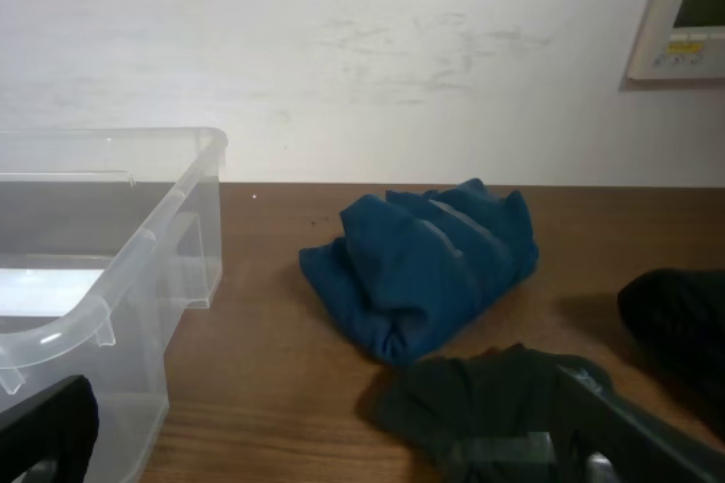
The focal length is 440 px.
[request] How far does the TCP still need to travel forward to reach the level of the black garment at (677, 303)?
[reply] 168 mm
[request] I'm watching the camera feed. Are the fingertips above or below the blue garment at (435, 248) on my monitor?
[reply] below
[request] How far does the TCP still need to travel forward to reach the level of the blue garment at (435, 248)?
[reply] 204 mm
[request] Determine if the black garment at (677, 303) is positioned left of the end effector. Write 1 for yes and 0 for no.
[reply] 0
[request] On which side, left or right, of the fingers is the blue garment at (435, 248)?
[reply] right
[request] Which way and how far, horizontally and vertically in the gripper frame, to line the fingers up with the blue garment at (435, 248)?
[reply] 92 mm right, 62 mm down
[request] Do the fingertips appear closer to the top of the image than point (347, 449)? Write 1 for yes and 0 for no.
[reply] 1
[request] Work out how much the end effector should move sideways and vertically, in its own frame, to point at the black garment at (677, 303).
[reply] 243 mm right, 83 mm down
